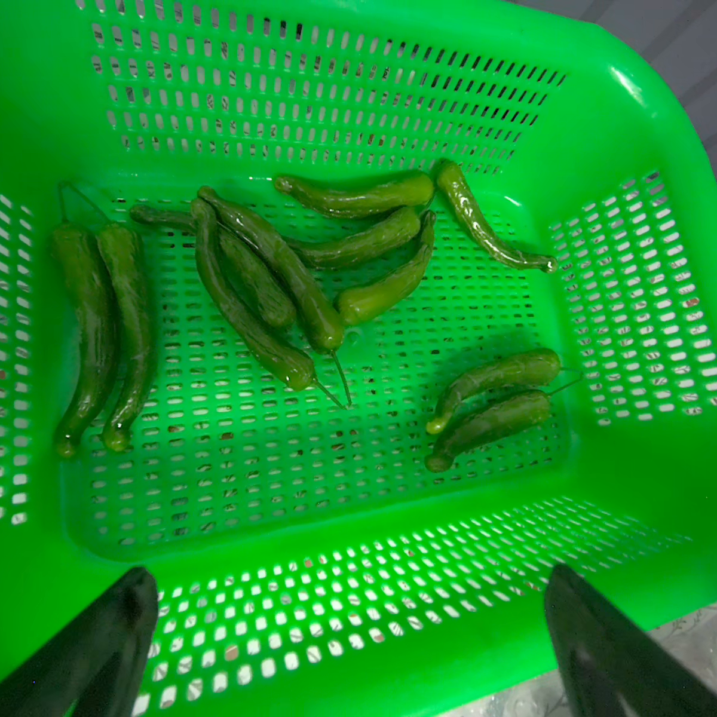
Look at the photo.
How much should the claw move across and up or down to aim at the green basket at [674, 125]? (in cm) Right by 18.4 centimeters / up by 9.6 centimeters.
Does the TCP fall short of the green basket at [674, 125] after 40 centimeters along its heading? No.
